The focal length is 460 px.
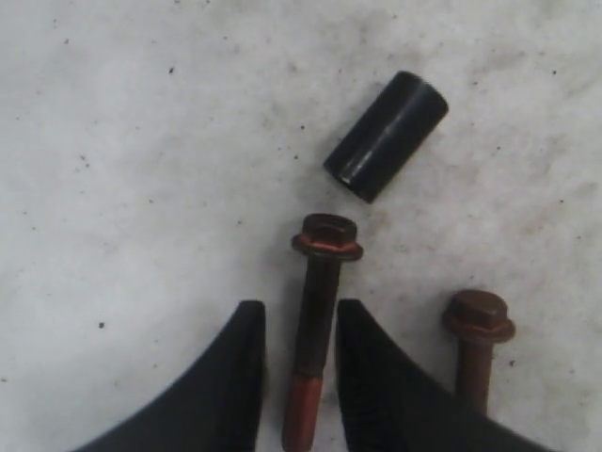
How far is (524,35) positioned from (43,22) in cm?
13.3

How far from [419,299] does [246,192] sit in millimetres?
64

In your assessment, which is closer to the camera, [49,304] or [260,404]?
[260,404]

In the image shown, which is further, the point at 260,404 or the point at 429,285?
the point at 429,285

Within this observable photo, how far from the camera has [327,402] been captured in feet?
0.48

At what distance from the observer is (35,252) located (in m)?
0.13

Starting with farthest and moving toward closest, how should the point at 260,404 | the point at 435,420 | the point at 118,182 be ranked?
the point at 118,182
the point at 260,404
the point at 435,420

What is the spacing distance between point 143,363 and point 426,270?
90mm

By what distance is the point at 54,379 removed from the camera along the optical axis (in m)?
0.14

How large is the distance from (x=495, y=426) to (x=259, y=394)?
0.05m

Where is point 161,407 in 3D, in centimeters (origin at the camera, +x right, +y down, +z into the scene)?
(-2.1, 3.1, 7.0)

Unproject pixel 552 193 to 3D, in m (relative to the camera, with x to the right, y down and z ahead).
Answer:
(0.078, -0.004, 0.145)

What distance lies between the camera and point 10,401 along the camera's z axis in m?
0.14

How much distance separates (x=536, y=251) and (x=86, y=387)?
0.14 m

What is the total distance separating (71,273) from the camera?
0.432 feet

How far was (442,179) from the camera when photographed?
0.460ft

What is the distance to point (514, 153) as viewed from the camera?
14.1cm

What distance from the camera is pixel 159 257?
0.13 m

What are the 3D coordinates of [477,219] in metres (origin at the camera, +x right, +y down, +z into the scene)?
(0.054, 0.005, 0.143)

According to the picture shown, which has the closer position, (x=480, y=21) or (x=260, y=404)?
(x=260, y=404)

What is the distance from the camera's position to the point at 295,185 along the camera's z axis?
135 mm

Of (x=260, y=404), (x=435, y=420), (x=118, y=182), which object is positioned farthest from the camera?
(x=118, y=182)

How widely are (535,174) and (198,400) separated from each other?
120 mm
